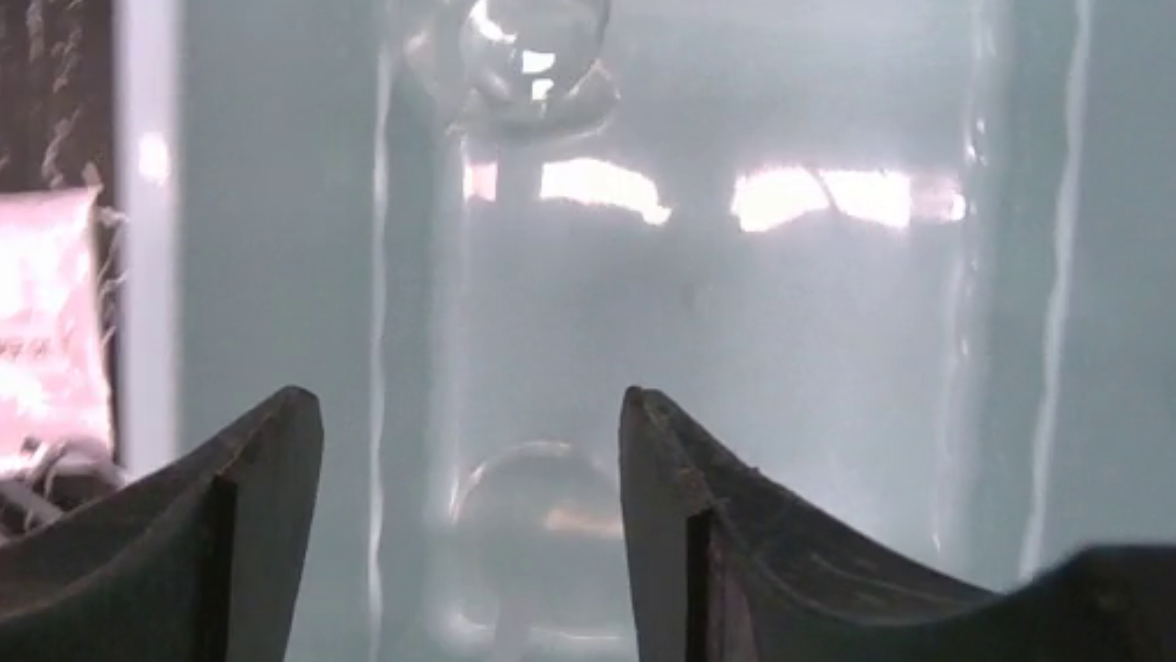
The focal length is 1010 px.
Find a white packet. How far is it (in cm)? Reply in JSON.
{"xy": [5, 246], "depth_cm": 34.1}
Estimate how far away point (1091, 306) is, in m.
0.250
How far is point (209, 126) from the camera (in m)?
0.187
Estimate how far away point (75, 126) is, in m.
0.338
